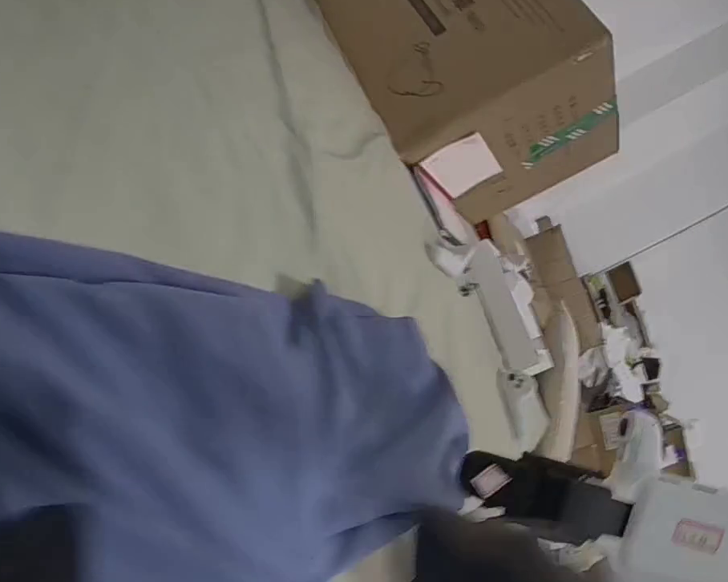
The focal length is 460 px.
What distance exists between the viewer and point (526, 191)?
1.198m

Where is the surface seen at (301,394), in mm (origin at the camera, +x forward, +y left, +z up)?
(275, 37, -64)

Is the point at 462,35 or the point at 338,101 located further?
the point at 462,35

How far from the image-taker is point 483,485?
1.037 ft

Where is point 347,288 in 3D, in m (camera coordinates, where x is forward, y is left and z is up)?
(0.417, 0.015, 0.003)

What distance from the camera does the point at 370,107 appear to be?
0.858 meters

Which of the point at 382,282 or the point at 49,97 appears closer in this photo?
the point at 49,97

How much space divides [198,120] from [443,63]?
690 mm

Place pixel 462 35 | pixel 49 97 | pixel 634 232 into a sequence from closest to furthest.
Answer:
pixel 49 97, pixel 462 35, pixel 634 232

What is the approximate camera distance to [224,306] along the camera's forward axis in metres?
0.244

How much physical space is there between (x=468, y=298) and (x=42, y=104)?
0.748m

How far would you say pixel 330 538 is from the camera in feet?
0.832

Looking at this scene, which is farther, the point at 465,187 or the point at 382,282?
the point at 465,187

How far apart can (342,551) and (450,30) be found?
941mm

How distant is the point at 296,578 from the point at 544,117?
95.1 cm

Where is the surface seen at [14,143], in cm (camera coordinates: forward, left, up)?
(17.3, 16.8, 7.9)

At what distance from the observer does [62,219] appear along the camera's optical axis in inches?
7.30

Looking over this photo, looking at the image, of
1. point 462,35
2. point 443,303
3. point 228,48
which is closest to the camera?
point 228,48

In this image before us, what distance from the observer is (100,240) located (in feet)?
0.661

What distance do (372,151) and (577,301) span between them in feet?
4.525

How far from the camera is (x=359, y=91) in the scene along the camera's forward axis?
0.861 meters

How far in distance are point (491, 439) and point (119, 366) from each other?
0.578 meters

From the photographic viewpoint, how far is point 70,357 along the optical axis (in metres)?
0.152
